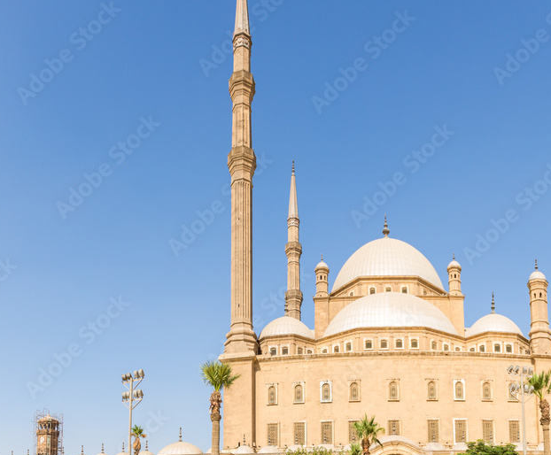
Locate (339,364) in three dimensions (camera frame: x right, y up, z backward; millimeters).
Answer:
(4573, -9759, -53760)

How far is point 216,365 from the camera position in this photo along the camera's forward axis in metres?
30.2

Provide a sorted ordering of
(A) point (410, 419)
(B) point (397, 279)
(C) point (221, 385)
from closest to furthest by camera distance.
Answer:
1. (C) point (221, 385)
2. (A) point (410, 419)
3. (B) point (397, 279)

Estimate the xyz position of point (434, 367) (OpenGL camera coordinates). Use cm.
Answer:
(1123, -993, -5311)

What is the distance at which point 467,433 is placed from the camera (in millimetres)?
51744

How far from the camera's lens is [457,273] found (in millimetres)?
66855

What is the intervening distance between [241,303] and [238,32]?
22008 mm

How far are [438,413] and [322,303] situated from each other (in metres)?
16.6

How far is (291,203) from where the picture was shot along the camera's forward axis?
76771 mm

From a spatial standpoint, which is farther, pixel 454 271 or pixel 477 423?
pixel 454 271

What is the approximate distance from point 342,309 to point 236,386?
41.1 ft

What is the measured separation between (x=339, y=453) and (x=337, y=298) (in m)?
20.7

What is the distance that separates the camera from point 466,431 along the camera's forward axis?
51.8 meters

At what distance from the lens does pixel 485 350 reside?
56525 mm

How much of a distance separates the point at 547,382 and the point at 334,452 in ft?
51.8

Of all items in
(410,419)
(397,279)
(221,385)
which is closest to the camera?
(221,385)

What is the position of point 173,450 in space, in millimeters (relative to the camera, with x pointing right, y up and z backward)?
(-7288, -15909, -53933)

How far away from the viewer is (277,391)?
5473 cm

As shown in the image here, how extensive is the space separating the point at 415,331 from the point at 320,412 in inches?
359

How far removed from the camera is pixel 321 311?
65274 mm

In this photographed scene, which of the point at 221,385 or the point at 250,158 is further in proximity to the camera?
the point at 250,158

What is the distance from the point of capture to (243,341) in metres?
55.4

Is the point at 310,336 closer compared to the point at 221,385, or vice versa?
the point at 221,385
